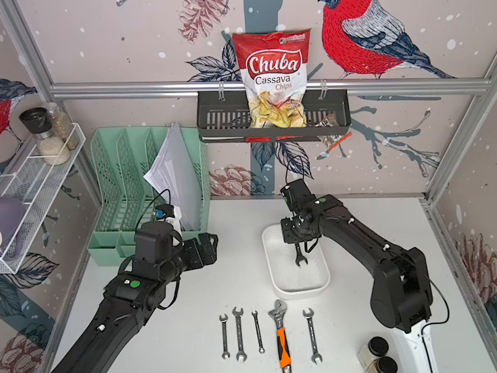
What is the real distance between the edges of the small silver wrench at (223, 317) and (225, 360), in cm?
10.9
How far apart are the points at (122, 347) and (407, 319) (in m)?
0.48
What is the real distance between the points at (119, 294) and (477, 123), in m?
1.08
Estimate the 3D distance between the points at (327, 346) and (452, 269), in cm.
49.1
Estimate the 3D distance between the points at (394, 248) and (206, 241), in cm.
36.5
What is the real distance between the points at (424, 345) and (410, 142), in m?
0.74
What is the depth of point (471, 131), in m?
1.04
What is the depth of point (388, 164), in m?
1.21
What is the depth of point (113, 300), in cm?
54.7
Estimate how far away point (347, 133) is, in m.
0.92
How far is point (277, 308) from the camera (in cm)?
95.0
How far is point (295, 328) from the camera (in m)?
0.92
